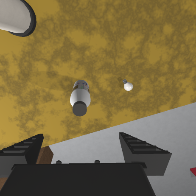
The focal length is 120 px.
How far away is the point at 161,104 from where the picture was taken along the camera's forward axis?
44.8cm

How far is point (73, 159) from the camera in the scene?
173.2cm

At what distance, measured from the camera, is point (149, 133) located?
66.37 inches

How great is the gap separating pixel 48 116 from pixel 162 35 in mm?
454

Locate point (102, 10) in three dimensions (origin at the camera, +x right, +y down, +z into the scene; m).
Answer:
(0.011, -0.238, 0.314)

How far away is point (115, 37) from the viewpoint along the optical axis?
0.34 metres

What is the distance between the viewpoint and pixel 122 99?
0.42 meters

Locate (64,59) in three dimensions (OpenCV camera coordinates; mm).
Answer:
(-103, -120, 347)

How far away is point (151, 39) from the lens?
0.36 metres

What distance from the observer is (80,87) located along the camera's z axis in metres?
0.30

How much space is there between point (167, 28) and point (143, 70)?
130 mm

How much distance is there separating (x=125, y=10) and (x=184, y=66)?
259mm

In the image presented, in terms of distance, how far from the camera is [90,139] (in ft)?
5.32

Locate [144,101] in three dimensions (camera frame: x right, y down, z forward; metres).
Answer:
(0.167, 0.015, 0.437)

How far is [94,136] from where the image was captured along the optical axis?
1608 mm
